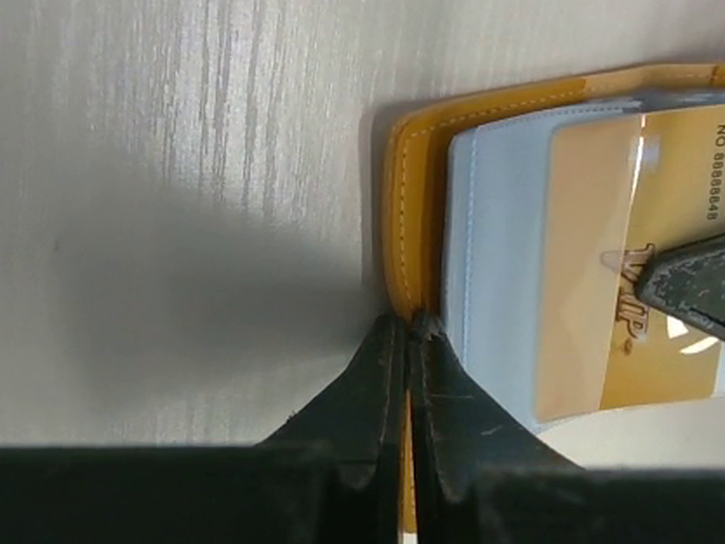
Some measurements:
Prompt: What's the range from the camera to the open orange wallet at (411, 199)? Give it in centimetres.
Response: About 13.5 centimetres.

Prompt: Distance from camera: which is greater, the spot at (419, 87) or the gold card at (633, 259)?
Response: The gold card at (633, 259).

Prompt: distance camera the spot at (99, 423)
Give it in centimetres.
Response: About 12.1 centimetres.

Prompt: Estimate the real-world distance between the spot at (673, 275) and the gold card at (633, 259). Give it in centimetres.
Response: About 1.1 centimetres.

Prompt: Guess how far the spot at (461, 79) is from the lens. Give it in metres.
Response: About 0.135 metres.

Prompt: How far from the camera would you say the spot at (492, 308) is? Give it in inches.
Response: About 6.1 inches.

